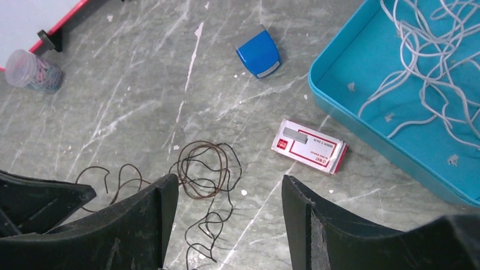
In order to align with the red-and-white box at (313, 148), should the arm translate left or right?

right

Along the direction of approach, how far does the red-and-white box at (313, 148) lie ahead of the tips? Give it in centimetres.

10.1

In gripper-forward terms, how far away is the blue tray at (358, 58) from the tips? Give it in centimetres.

17.9

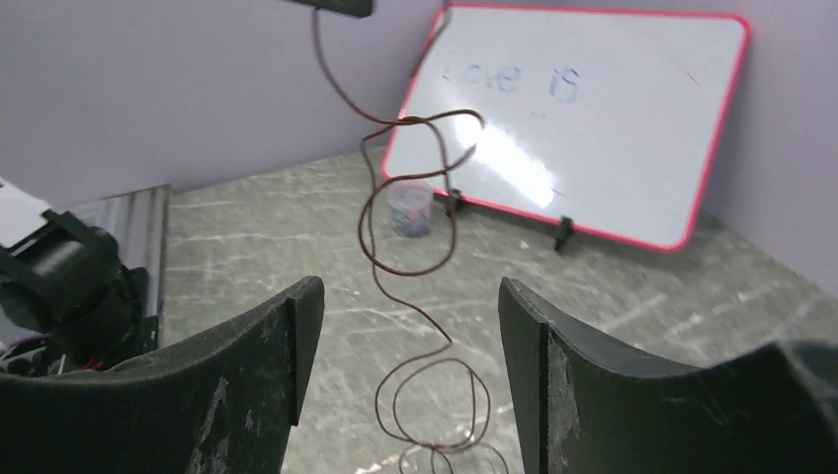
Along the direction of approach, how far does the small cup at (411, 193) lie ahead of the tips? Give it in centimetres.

32.0

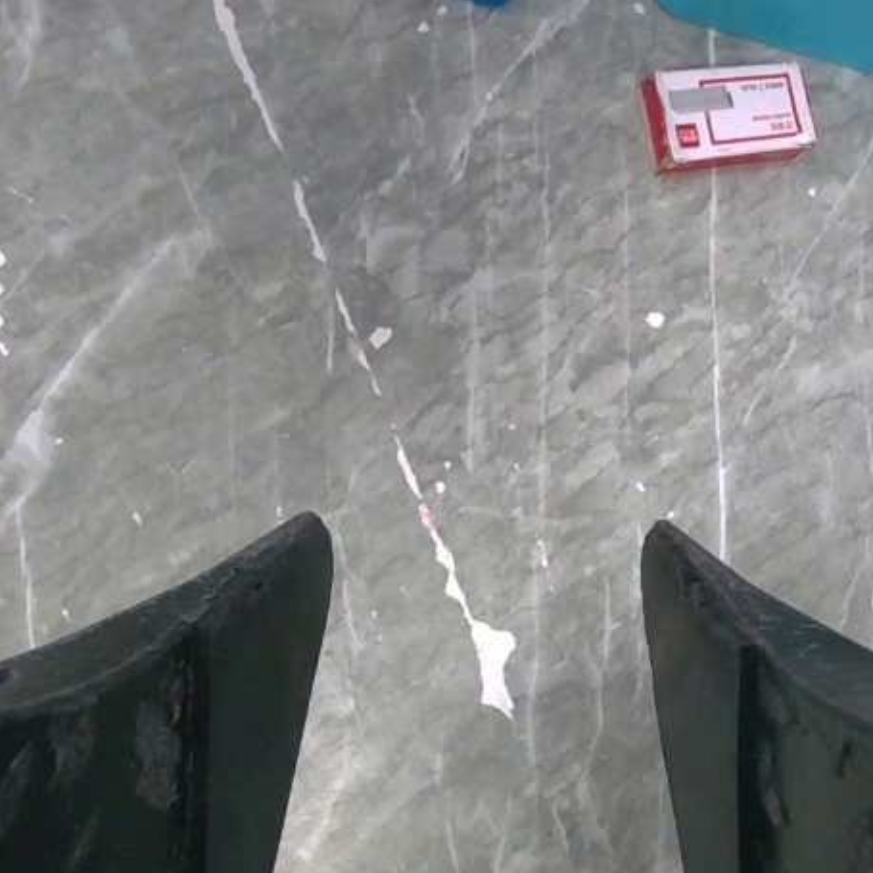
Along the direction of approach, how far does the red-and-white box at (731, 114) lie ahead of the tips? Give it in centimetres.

23.4

